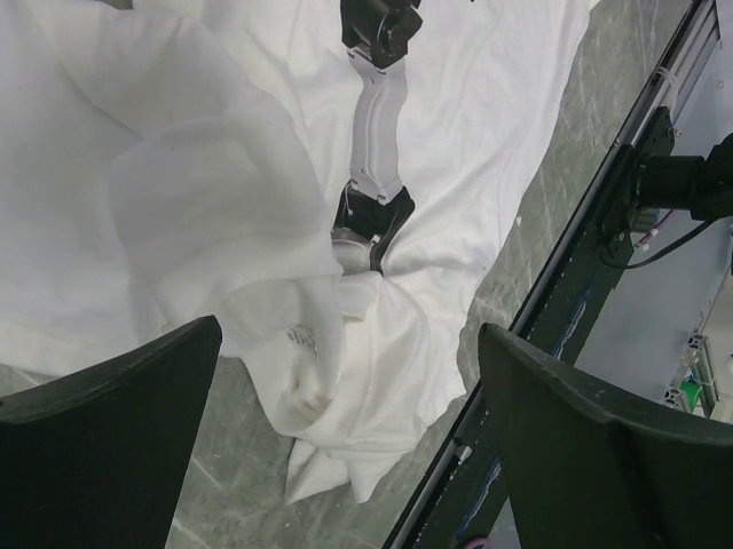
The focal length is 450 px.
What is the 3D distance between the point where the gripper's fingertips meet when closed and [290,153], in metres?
0.076

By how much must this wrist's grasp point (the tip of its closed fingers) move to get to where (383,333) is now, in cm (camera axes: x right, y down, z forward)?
(1.9, 2.1, 16.3)

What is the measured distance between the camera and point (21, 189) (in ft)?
0.618

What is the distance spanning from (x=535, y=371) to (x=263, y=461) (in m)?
0.247

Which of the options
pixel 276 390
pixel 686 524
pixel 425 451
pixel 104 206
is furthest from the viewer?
pixel 425 451

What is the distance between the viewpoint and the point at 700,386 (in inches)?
35.05

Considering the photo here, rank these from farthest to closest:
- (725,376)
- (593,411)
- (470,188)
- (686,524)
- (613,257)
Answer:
1. (725,376)
2. (613,257)
3. (470,188)
4. (593,411)
5. (686,524)

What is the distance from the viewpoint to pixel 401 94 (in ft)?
0.992

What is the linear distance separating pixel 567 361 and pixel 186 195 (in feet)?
1.614

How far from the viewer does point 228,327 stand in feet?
0.740

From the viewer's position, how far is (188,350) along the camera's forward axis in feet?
0.406

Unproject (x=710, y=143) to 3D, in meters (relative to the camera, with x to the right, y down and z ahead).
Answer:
(0.549, -0.213, 0.704)

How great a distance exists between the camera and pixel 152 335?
0.210 meters

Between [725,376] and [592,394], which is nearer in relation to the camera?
[592,394]

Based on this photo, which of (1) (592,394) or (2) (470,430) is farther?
(2) (470,430)

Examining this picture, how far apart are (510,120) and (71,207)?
331 mm

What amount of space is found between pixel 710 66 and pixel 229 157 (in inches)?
30.22

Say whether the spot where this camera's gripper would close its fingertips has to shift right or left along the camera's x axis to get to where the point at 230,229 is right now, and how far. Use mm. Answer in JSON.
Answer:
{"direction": "left", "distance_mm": 51}

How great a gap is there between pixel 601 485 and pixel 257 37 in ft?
0.770

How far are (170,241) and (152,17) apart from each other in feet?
0.329

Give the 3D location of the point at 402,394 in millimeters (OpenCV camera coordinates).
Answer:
(26, 81, 312)

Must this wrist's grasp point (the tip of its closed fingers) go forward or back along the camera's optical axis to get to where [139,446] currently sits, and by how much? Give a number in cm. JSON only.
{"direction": "back", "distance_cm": 5.1}

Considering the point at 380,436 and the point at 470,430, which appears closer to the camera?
the point at 380,436

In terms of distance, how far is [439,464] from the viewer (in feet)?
1.417

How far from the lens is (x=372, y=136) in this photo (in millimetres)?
297

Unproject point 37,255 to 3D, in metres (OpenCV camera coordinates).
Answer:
(-0.145, -0.010, 0.196)

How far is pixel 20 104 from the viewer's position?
183 millimetres
